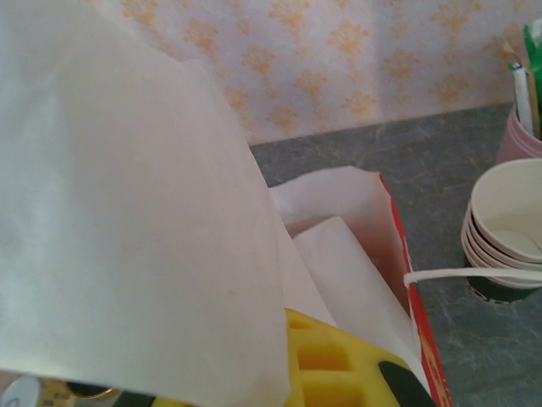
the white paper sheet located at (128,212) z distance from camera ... 0.06 m.
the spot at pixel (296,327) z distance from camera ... 0.08 m.
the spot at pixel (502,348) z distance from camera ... 0.36 m.
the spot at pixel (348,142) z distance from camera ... 0.59 m.
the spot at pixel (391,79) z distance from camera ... 0.53 m.
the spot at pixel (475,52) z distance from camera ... 0.48 m.
